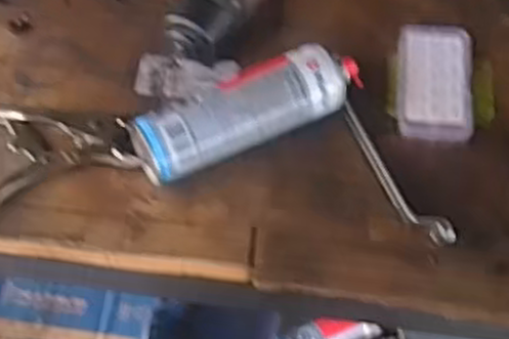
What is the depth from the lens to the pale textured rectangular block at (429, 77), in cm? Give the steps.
Edges: (434, 27), (434, 143)
True span across the line of sight ≈ 11.2 cm
Apparent span = 143 − 27 = 116 px
Focal length ≈ 780 px
Distance from the camera = focal length × true span / apparent span = 780 × 11.2 / 116 = 75.3 cm
